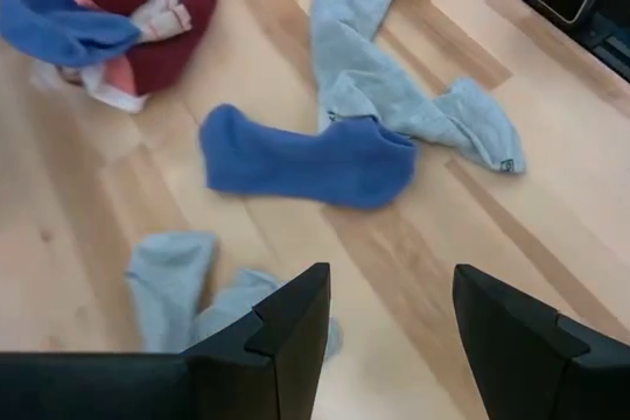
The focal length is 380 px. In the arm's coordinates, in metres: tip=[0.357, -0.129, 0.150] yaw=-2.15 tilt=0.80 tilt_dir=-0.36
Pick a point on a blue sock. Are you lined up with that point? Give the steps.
Blue sock: pixel (347, 167)
Spot straight below the gripper: (425, 334)
Offset right in the image ≈ -0.043 m
Offset up in the image ≈ 0.106 m
Image right, in the arm's axes = (cos(yaw), sin(yaw)) = (cos(-2.15), sin(-2.15)) = (-0.547, -0.837)
Image up, in the arm's axes = (-sin(yaw), cos(yaw)) = (0.837, -0.547)
Move = offset right * image right + offset up * image up = -0.043 * (-0.547, -0.837) + 0.106 * (0.837, -0.547) = (0.112, -0.022) m
Goal = tip + move = (0.357, -0.129) + (0.112, -0.022) = (0.469, -0.151) m
Distance to move = sqrt(0.112^2 + (-0.022)^2) = 0.114 m
Lined up (within 0.02 m)? 0.114 >= 0.02, so no
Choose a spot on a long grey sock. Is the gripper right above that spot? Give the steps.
Long grey sock: pixel (368, 86)
Spot straight below the gripper: (425, 334)
Offset right in the image ≈ -0.028 m
Offset up in the image ≈ 0.173 m
Image right, in the arm's axes = (cos(yaw), sin(yaw)) = (cos(-2.15), sin(-2.15)) = (-0.547, -0.837)
Image up, in the arm's axes = (-sin(yaw), cos(yaw)) = (0.837, -0.547)
Move = offset right * image right + offset up * image up = -0.028 * (-0.547, -0.837) + 0.173 * (0.837, -0.547) = (0.160, -0.071) m
Goal = tip + move = (0.357, -0.129) + (0.160, -0.071) = (0.517, -0.200) m
Distance to move = sqrt(0.160^2 + (-0.071)^2) = 0.175 m
Lined up (within 0.02 m)? 0.175 >= 0.02, so no
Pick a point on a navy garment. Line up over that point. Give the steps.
Navy garment: pixel (69, 35)
Spot straight below the gripper: (425, 334)
Offset right in the image ≈ -0.222 m
Offset up in the image ≈ 0.190 m
Image right, in the arm's axes = (cos(yaw), sin(yaw)) = (cos(-2.15), sin(-2.15)) = (-0.547, -0.837)
Image up, in the arm's axes = (-sin(yaw), cos(yaw)) = (0.837, -0.547)
Move = offset right * image right + offset up * image up = -0.222 * (-0.547, -0.837) + 0.190 * (0.837, -0.547) = (0.280, 0.082) m
Goal = tip + move = (0.357, -0.129) + (0.280, 0.082) = (0.637, -0.047) m
Distance to move = sqrt(0.280^2 + 0.082^2) = 0.292 m
Lined up to begin with (within 0.02 m)? 0.292 >= 0.02, so no
